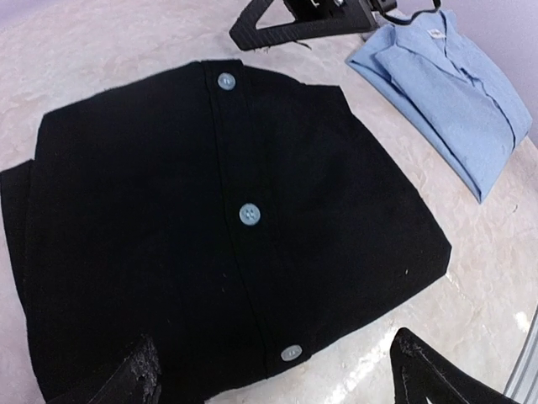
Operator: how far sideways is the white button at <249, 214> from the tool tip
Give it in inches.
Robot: left by 0.5 in
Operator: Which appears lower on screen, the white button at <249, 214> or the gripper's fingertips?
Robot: the gripper's fingertips
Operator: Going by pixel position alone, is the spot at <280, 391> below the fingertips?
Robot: yes
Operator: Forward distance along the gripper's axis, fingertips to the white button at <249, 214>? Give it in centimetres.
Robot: 7.7 cm
